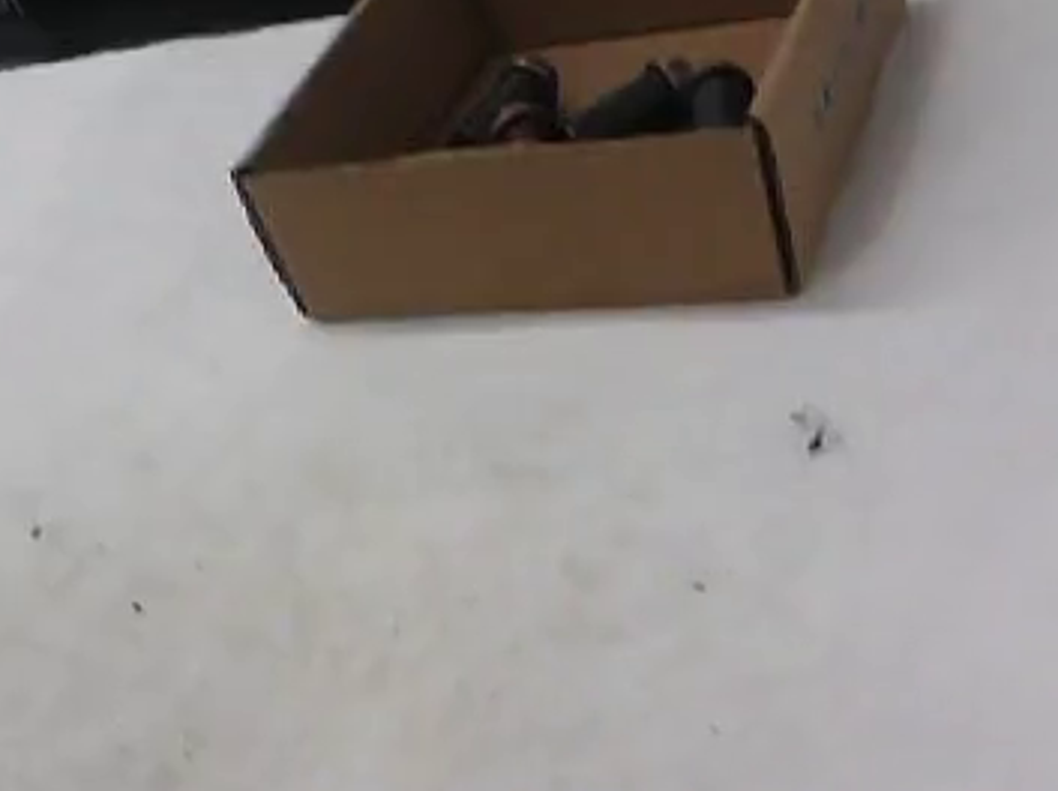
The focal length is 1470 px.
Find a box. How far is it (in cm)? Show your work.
Location: (382, 220)
Edges: (277, 119), (864, 119)
Span in the image = 864 - 277 = 587 px
Real span ~ 16.5 cm
Distance from the camera = focal length * real span / span in the image = 1470 * 16.5 / 587 = 41.3 cm
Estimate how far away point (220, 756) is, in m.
0.320
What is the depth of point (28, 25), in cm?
74.7
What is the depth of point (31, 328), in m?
0.487
